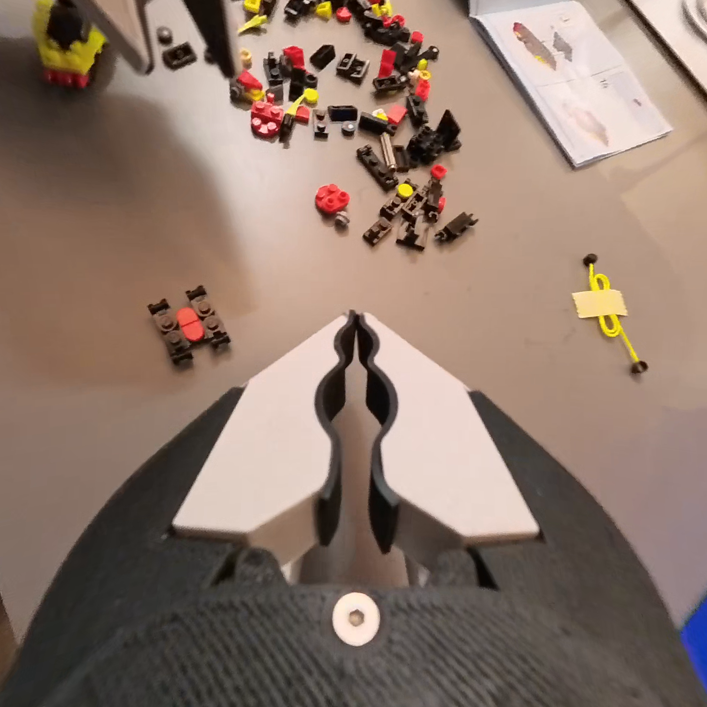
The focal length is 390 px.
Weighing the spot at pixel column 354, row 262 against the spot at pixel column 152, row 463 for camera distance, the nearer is the spot at pixel column 152, row 463.
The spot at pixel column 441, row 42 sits 26.1 cm from the camera.
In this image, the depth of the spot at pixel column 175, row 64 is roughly 20.6 cm.
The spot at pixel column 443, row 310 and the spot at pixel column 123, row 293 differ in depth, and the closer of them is the spot at pixel column 123, row 293.
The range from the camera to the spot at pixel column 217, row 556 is 6.1 cm.
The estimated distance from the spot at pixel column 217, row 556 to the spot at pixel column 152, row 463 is 2.5 cm.
